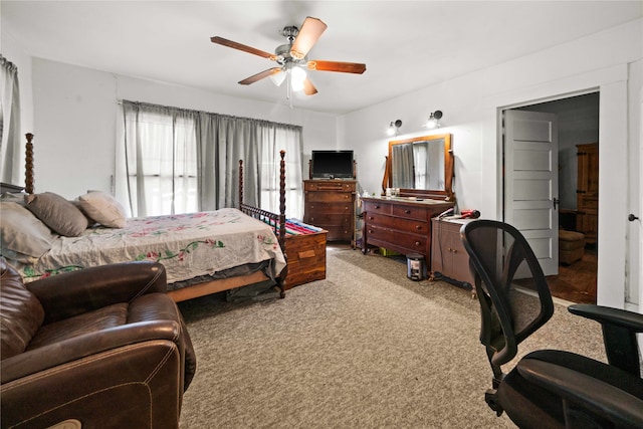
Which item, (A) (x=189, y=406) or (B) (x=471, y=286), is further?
(B) (x=471, y=286)

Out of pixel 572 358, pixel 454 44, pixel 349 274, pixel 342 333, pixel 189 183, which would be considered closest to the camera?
pixel 572 358

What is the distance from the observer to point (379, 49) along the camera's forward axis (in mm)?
2852

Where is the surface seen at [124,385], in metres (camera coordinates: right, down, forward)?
(-0.64, 0.55, 0.90)

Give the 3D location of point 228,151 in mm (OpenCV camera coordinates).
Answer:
(-1469, -1001, 4398)

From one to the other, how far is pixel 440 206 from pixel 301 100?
284 cm

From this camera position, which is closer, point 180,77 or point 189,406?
point 189,406

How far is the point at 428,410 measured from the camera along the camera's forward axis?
4.67 feet

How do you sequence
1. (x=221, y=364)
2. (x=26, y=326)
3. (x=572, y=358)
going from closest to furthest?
(x=572, y=358), (x=26, y=326), (x=221, y=364)

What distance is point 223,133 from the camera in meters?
4.35

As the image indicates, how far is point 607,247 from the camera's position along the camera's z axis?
243 centimetres

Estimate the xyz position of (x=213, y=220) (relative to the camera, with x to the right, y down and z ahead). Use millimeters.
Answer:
(-1153, 64, 2971)

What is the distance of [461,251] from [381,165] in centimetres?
234

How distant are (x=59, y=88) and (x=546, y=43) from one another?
5269 millimetres

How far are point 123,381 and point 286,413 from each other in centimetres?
84

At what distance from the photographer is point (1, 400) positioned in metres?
0.74

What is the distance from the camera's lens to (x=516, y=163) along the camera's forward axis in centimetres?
324

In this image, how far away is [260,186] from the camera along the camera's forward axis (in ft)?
15.6

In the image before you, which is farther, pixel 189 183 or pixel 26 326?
pixel 189 183

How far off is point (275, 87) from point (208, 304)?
3.10 m

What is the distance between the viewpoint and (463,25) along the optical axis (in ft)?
7.82

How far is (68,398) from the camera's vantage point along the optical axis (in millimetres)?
826

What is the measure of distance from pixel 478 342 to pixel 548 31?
2712 millimetres
